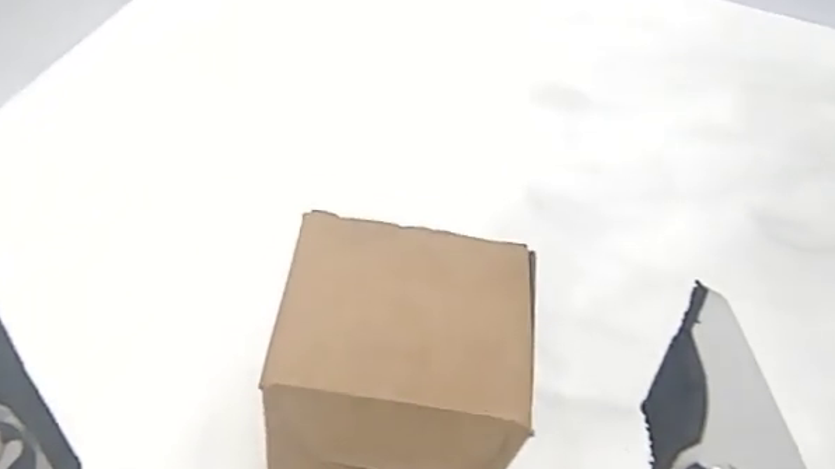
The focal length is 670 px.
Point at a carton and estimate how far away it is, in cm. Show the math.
Location: (405, 398)
Edge pixels: (264, 364), (531, 406)
Apparent size = √((531 - 264)² + (406 - 364)²) = 270 px
Physical size ≈ 7.6 cm
Distance = focal length × physical size / apparent size = 670 × 7.6 / 270 = 18.9 cm
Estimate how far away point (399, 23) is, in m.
0.521
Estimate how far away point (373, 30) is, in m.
0.511
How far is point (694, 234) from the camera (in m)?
0.380
